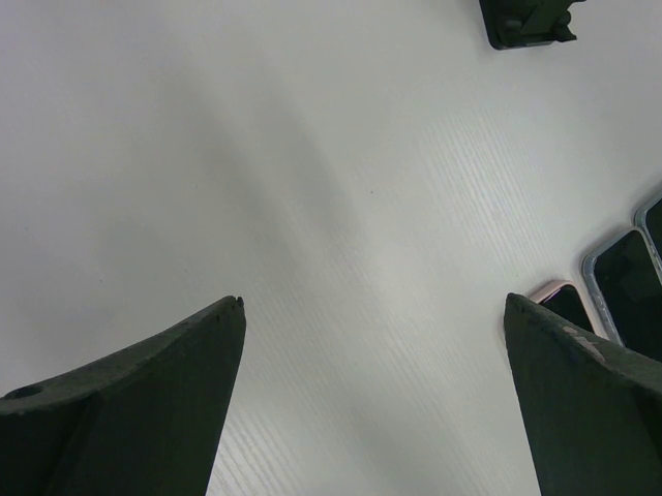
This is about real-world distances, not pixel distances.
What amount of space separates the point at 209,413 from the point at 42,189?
189 mm

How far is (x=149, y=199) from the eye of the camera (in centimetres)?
26.4

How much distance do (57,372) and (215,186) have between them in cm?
12.9

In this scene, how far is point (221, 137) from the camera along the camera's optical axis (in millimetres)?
277

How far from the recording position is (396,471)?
30.2cm

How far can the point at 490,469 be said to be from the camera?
1.063 ft

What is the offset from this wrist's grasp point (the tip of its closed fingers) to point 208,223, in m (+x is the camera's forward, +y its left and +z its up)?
(0.124, 0.085, 0.034)

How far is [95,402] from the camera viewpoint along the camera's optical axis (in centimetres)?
7.6

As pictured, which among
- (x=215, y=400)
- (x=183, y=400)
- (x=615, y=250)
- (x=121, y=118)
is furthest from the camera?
(x=615, y=250)

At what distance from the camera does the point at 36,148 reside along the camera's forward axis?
0.250 m

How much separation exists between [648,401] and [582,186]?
1.144 ft

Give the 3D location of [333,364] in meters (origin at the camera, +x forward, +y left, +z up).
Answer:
(0.292, -0.002, -0.076)

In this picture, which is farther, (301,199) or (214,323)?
(301,199)

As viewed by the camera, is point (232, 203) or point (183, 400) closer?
point (183, 400)

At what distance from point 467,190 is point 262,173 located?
0.150 meters

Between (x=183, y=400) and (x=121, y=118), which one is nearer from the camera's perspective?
(x=183, y=400)

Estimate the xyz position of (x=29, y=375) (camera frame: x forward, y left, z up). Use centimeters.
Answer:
(24.5, 15.4, -6.6)

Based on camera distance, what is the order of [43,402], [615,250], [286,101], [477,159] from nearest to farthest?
[43,402]
[286,101]
[477,159]
[615,250]

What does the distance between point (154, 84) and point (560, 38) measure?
11.94 inches

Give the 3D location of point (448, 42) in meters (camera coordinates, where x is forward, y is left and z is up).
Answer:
(0.327, -0.088, 0.154)

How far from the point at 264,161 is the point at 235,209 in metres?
0.035

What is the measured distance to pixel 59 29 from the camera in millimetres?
255

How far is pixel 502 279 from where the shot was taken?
333 millimetres

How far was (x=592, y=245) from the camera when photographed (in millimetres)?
362

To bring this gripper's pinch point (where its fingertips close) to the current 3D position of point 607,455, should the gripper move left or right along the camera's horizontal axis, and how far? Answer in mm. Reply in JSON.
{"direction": "right", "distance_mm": 37}

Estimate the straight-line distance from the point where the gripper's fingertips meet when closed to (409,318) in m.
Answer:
0.168

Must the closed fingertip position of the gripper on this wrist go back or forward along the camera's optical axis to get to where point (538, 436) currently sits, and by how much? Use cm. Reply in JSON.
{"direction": "back", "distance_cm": 3.6}
